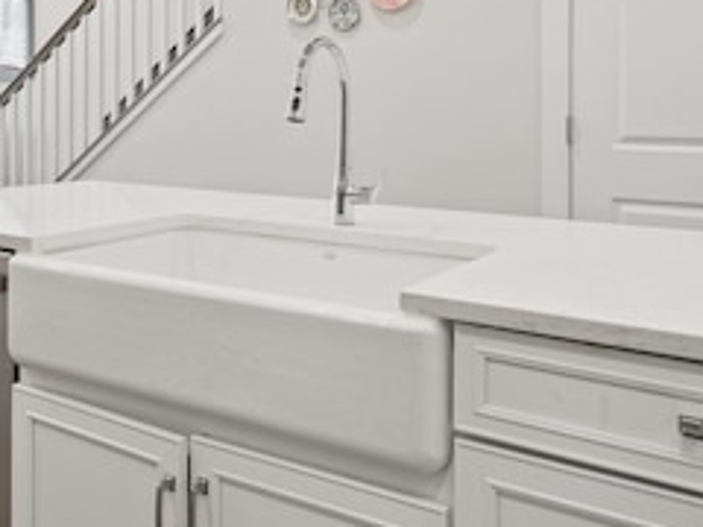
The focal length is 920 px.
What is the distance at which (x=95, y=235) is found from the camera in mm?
1942

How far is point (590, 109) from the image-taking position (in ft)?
10.8

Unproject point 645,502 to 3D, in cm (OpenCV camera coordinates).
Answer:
(36, 29, 129)

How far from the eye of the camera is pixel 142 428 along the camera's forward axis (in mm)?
1648

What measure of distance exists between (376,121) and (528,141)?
591 mm

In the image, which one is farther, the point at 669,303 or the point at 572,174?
the point at 572,174

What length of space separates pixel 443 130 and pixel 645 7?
811mm

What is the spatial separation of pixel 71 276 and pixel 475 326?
742 mm

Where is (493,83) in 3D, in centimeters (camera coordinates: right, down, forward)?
(50, -67, 342)

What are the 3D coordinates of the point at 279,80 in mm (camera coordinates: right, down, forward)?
(-307, -770, 3795)

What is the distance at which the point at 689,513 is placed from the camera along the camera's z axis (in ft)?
4.15

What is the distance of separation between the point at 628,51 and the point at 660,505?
2241 mm

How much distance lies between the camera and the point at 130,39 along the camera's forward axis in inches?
180

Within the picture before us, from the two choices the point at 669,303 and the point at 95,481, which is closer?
the point at 669,303

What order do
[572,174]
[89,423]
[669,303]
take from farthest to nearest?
[572,174]
[89,423]
[669,303]

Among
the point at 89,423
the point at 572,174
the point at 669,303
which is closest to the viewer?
the point at 669,303

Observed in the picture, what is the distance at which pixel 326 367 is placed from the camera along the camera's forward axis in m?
1.41

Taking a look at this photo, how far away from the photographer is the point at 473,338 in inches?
53.6

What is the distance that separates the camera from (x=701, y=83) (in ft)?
10.2

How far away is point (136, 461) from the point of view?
1661mm

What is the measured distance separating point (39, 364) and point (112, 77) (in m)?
3.16

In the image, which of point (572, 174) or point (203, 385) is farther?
point (572, 174)

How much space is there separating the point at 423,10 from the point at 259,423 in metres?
2.38
